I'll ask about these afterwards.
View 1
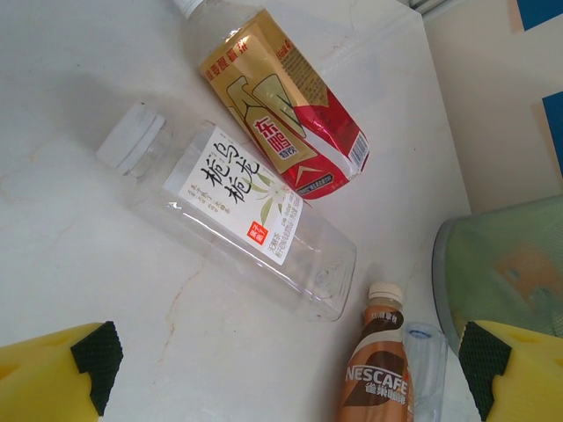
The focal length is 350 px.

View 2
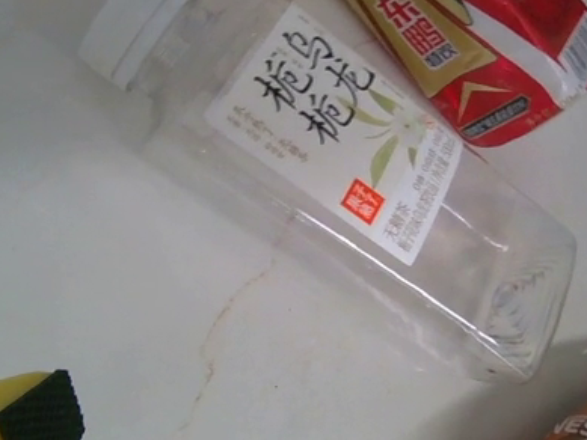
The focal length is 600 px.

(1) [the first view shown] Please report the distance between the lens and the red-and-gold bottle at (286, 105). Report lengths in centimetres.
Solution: roughly 24.3 centimetres
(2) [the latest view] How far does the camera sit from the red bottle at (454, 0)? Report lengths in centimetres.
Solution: roughly 21.2 centimetres
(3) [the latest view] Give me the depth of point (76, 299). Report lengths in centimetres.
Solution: roughly 20.0 centimetres
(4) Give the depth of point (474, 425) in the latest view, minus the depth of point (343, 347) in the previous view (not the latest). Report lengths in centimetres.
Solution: -6.1 centimetres
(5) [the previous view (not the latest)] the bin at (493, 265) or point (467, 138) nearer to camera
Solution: the bin at (493, 265)
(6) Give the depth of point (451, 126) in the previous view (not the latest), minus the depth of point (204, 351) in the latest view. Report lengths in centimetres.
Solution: 42.5 centimetres
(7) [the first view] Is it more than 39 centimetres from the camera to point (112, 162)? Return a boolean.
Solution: false
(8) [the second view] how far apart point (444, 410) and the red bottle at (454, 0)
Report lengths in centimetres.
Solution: roughly 16.7 centimetres
